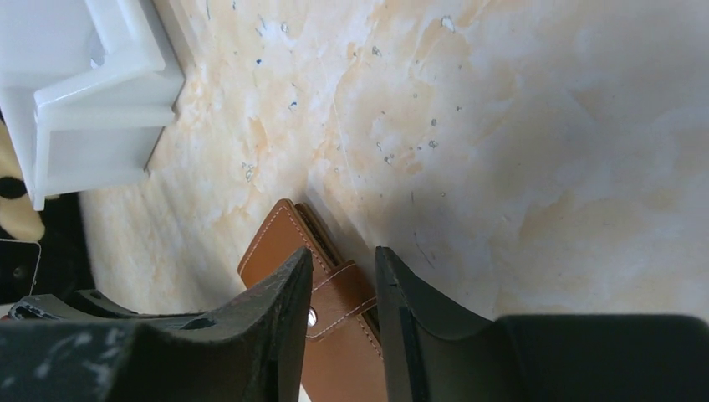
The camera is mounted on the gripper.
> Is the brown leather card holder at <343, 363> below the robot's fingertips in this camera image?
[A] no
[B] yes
B
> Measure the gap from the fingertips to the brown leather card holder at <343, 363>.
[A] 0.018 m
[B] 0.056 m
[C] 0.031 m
B
